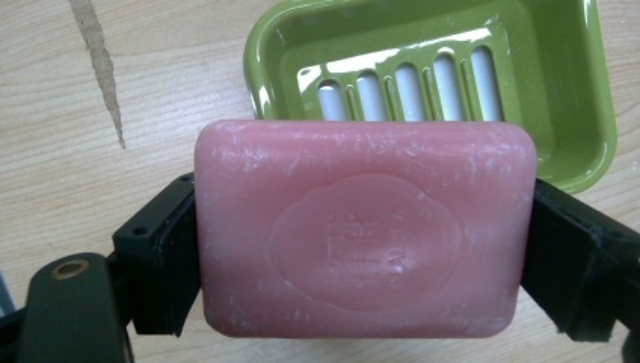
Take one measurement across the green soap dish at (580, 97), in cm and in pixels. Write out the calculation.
True size ≈ 13.3 cm
Edge pixels: (251, 97), (610, 97)
Apparent size = 610 − 251 = 359 px
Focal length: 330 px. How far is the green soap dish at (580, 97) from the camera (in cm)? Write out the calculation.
Depth = focal length × true size ÷ apparent size = 330 × 13.3 ÷ 359 = 12.2 cm
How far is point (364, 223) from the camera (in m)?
0.073
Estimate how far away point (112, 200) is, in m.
0.149
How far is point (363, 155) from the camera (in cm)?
6.9
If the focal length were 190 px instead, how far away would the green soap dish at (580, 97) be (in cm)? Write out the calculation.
Depth = focal length × true size ÷ apparent size = 190 × 13.3 ÷ 359 = 7.0 cm
